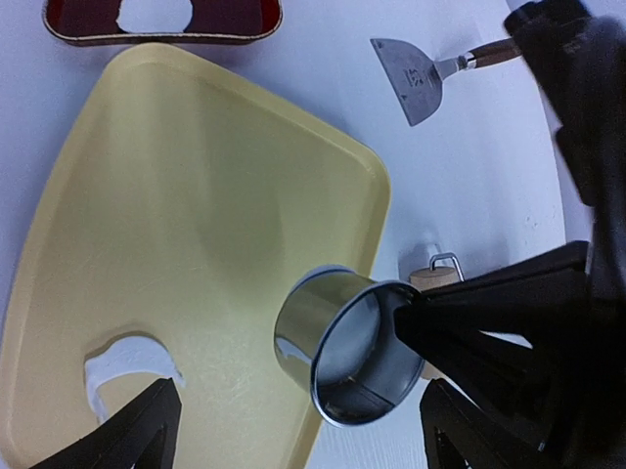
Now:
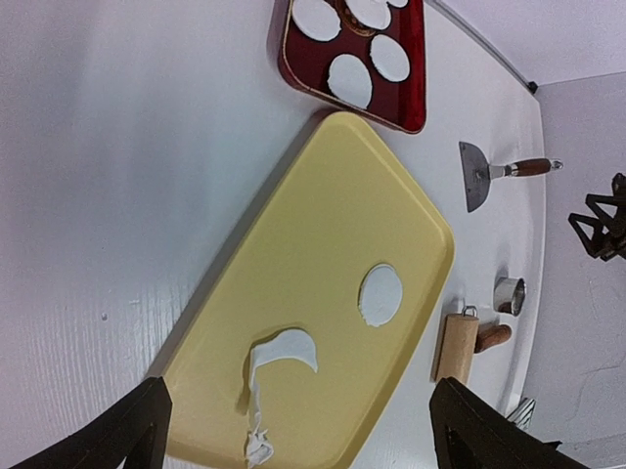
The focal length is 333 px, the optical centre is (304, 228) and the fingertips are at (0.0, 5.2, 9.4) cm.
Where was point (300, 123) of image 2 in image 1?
[92, 83]
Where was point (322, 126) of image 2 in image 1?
[104, 74]
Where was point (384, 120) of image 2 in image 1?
[215, 35]
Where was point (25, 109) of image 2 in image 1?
out of view
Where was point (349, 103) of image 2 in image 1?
[152, 32]
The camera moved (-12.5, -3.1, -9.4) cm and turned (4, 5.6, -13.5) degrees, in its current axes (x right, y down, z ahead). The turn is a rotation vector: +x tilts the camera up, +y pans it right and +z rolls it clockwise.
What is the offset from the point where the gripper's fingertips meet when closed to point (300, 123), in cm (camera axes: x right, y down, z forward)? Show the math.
Same point in image 1: (92, 83)
Lens distortion: too large to triangulate
Depth by eye ≈ 25.5 cm
Right of the camera ≈ -0.3 cm
Down from the camera ≈ -8.3 cm
From the fingertips = (right, down, depth) − fingertips = (-0.3, -8.3, 25.5) − (0.0, 5.2, 9.4) = (-0.3, -13.5, 16.1) cm
If I closed now, would that point be between the fingertips? no
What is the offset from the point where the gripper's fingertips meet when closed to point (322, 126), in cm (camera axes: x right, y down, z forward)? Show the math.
Same point in image 1: (104, 74)
Lens distortion: too large to triangulate
Depth by eye ≈ 25.0 cm
Right of the camera ≈ 1.4 cm
Down from the camera ≈ -7.9 cm
From the fingertips = (right, down, depth) − fingertips = (1.4, -7.9, 25.0) − (0.0, 5.2, 9.4) = (1.4, -13.1, 15.6) cm
If I closed now, would that point be between the fingertips? no
